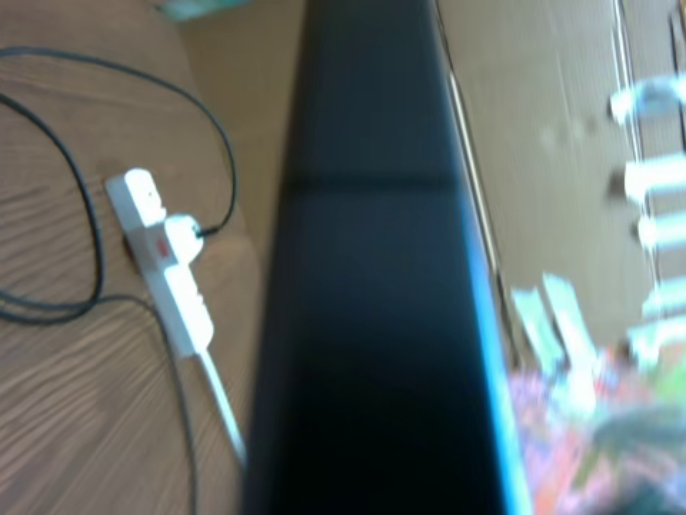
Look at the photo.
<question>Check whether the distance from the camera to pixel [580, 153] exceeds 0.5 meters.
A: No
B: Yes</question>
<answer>B</answer>
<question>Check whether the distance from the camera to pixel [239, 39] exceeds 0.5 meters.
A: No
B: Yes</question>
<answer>B</answer>
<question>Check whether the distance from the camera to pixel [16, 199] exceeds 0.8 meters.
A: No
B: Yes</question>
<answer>A</answer>
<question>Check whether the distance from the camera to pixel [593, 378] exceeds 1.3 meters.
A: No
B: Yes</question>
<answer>A</answer>
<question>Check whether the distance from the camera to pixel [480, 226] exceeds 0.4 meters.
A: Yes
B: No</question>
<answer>A</answer>
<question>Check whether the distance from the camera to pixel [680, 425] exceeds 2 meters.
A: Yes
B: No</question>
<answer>B</answer>
